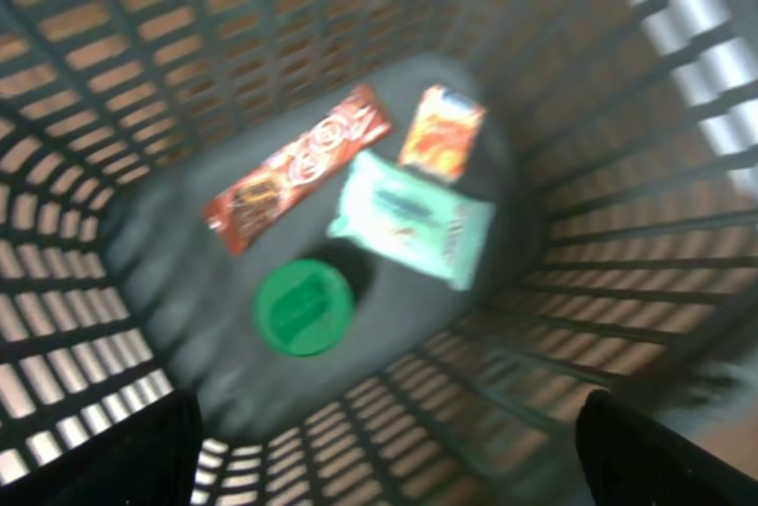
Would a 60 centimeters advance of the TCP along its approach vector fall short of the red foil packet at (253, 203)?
no
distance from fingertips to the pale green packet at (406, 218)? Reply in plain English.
Distance from the fingertips to the pale green packet at (406, 218): 30.7 centimeters.
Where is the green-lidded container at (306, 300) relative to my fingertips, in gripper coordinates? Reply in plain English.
Measured from the fingertips in the gripper's own frame, the green-lidded container at (306, 300) lies 5.3 centimeters to the left, 9.1 centimeters down and 19.2 centimeters forward.
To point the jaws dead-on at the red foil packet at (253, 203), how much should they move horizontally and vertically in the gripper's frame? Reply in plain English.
To line the gripper up with the red foil packet at (253, 203) in its own frame, it should move 10.8 centimeters to the left and 5.4 centimeters down.
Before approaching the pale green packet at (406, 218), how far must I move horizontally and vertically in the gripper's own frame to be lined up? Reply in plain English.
The in-plane displacement from the gripper axis to the pale green packet at (406, 218) amounts to 1.7 centimeters to the right and 7.4 centimeters down.
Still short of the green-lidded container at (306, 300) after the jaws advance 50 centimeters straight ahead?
no
